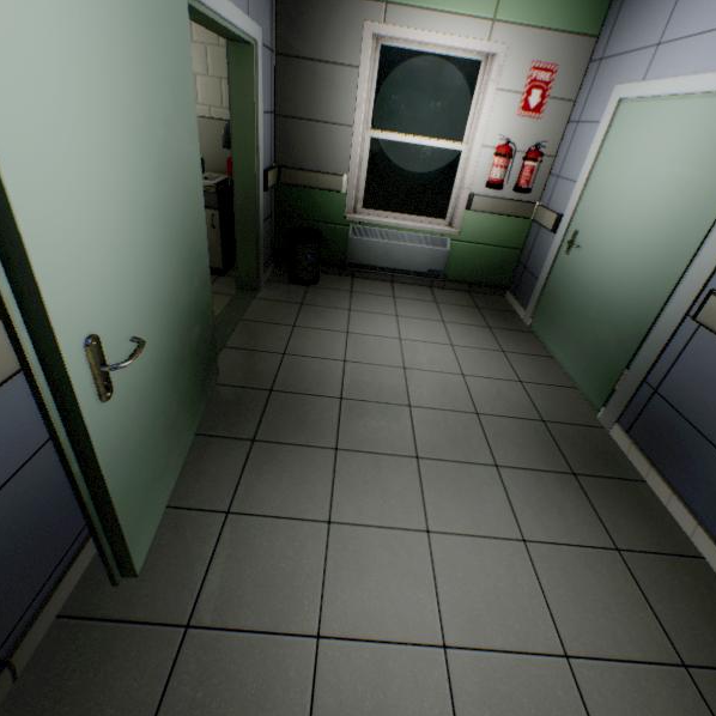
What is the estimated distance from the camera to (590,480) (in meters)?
2.37

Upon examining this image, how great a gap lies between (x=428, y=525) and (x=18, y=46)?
7.11 feet

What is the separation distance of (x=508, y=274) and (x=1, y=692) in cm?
515

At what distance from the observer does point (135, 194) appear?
133 centimetres

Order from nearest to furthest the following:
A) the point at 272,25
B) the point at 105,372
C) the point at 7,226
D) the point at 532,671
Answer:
the point at 7,226 < the point at 105,372 < the point at 532,671 < the point at 272,25

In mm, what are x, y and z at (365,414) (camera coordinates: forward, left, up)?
(2629, -55, -394)

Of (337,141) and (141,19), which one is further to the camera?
(337,141)

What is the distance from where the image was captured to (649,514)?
2197 millimetres

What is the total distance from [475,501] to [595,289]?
7.08 ft

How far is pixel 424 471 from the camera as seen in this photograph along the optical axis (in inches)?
89.1

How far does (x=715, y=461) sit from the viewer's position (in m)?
2.02

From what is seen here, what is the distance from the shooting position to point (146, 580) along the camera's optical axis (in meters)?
1.57

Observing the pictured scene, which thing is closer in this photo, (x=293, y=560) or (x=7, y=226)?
(x=7, y=226)

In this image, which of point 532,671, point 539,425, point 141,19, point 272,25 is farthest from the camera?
point 272,25

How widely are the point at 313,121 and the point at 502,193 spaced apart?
2.19 meters

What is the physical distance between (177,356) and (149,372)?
334 mm

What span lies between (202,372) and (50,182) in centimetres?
152

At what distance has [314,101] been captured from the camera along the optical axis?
391cm

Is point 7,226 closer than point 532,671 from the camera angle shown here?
Yes

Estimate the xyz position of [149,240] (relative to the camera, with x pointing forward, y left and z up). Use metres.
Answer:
(1.46, 0.79, 0.45)

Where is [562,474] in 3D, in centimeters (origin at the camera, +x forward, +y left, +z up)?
(238, -128, -73)

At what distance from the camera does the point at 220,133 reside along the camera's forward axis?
160 inches

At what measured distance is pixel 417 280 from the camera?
4.86 m
